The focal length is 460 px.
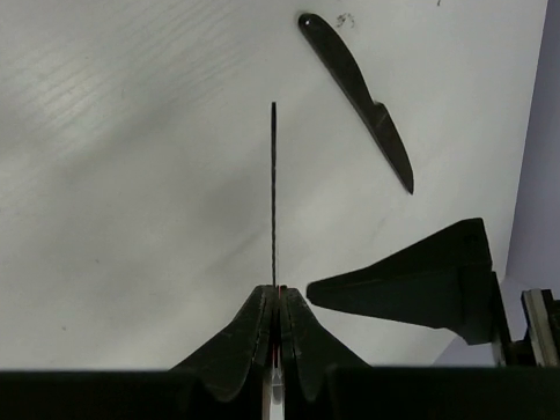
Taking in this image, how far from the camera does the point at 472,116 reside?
44.3cm

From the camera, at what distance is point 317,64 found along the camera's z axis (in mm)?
277

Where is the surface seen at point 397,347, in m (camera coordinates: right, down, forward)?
(0.143, 0.169, 0.550)

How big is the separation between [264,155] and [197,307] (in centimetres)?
10.4

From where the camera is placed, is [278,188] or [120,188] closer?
[120,188]

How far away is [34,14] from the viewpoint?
0.556ft

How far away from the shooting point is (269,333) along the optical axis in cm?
10.9

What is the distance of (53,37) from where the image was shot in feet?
0.58

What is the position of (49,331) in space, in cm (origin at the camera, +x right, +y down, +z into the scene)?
(-11.5, 6.1, 22.2)

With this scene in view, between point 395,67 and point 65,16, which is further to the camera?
point 395,67

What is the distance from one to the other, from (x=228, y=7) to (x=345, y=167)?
5.90 inches

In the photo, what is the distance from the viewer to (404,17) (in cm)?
31.5

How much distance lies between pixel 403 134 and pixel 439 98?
1.97 inches

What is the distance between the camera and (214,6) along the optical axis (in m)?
0.22

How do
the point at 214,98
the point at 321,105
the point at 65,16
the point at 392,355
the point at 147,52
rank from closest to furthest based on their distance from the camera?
1. the point at 65,16
2. the point at 147,52
3. the point at 214,98
4. the point at 321,105
5. the point at 392,355

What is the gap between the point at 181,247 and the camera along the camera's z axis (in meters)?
0.26

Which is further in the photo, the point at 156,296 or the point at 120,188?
the point at 156,296

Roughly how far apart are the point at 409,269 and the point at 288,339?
0.338ft

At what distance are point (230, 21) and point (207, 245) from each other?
0.12 meters

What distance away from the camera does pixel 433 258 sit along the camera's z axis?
0.603ft

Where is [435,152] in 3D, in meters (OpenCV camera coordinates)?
(0.142, -0.052, 0.421)

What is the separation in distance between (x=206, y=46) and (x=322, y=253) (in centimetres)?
19.0

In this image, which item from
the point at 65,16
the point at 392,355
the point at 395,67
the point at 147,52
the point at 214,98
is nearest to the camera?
the point at 65,16
